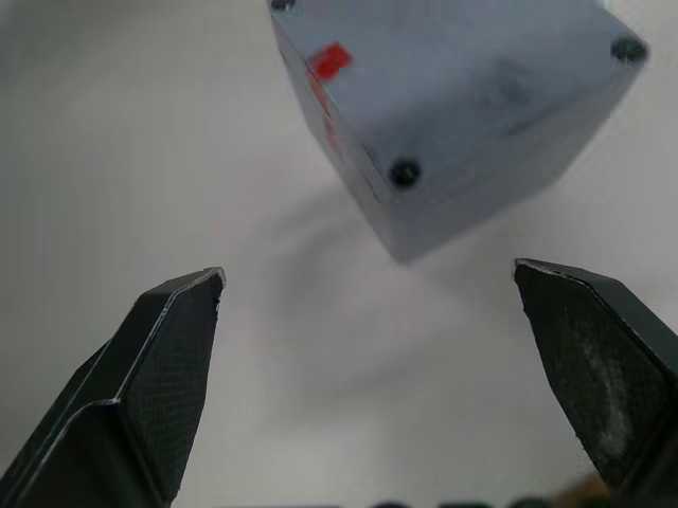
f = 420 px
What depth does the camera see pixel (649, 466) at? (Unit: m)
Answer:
0.061 m.
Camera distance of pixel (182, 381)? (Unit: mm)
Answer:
74 mm.
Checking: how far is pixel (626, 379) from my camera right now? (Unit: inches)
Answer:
2.5 in.
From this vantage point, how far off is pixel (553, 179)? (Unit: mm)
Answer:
146 mm.
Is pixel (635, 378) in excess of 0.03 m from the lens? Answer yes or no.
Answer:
Yes.
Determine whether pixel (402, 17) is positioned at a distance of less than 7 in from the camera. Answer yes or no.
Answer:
Yes.
